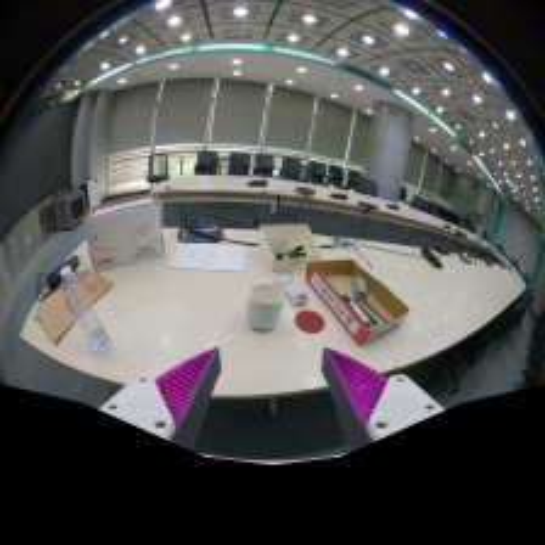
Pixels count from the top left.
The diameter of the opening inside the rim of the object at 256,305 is 0.07 meters.
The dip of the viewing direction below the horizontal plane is 33°.
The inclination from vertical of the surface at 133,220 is 1°.
